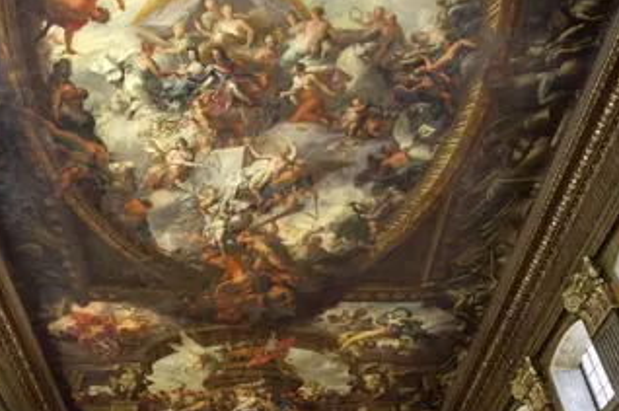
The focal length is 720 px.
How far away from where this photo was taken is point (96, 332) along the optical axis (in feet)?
54.2

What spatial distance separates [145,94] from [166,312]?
6.09m

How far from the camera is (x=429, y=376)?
18778 mm

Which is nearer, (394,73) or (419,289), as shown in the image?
(394,73)

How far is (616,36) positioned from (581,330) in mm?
5429

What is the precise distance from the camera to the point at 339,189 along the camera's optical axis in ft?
46.1

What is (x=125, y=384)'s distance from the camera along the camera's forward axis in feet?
60.3

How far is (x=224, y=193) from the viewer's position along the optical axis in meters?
13.9

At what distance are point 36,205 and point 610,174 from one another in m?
10.0

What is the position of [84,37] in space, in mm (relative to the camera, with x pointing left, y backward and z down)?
(3576, -11193, -2651)

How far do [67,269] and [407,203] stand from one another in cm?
714

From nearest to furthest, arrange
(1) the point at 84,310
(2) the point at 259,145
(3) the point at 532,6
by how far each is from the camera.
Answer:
(3) the point at 532,6, (2) the point at 259,145, (1) the point at 84,310

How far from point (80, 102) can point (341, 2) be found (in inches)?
181

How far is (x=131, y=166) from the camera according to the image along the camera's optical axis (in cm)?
1308

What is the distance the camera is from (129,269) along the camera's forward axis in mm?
15036

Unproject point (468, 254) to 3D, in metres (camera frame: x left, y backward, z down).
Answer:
(-3.18, -15.17, 1.01)

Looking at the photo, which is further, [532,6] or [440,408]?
[440,408]

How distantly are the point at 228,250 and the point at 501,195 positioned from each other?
17.9 feet

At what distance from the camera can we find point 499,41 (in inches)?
460

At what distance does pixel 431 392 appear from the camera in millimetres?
19277

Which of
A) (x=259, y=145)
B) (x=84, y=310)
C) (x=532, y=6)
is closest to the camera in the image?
(x=532, y=6)

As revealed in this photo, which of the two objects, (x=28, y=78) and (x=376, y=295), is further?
(x=376, y=295)

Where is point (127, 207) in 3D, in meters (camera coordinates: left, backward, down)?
(3.56, -13.72, 0.04)
